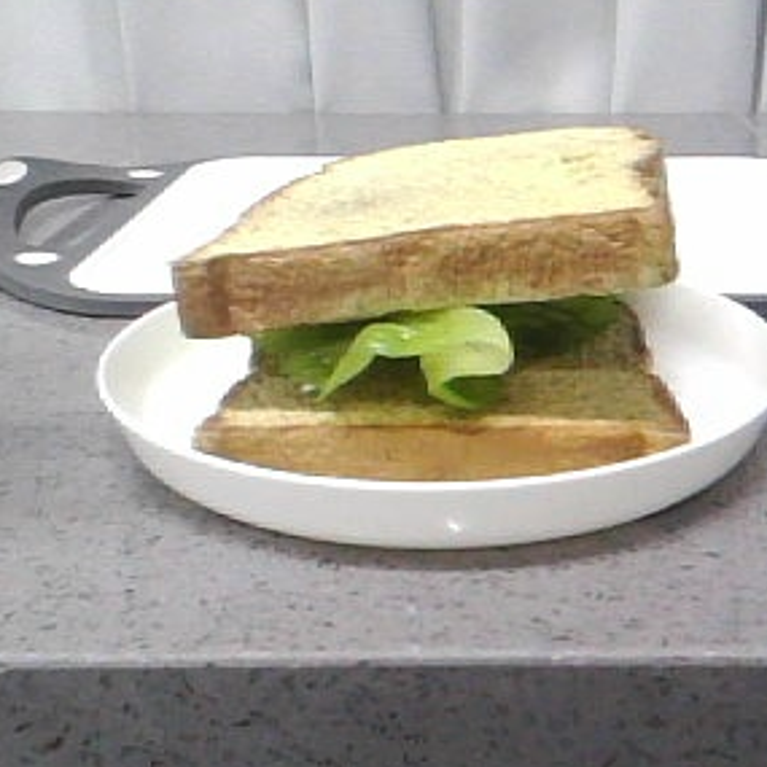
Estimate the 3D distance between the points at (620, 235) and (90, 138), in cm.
66.2
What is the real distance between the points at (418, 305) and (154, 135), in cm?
61.3
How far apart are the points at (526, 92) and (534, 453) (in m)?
0.59
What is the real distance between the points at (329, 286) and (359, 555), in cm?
6.1
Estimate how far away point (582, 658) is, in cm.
26.0
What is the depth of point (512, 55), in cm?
83.5
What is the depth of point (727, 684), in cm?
26.0
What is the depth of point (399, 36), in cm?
82.1
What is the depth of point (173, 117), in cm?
84.5
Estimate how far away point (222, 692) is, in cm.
26.0
